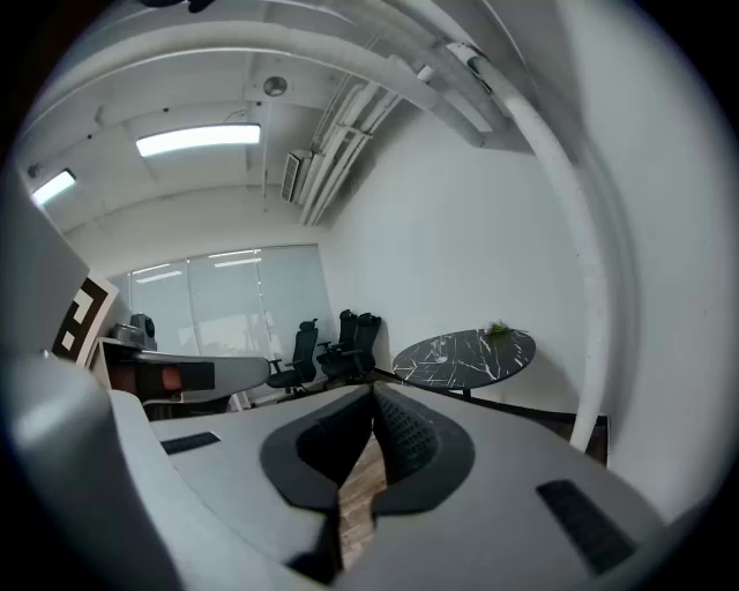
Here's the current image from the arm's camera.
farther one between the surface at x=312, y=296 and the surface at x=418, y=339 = the surface at x=312, y=296
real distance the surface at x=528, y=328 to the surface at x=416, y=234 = 1.26 meters
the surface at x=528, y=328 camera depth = 0.96 meters
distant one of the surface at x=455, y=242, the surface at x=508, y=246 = the surface at x=455, y=242
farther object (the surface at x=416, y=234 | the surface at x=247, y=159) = the surface at x=247, y=159
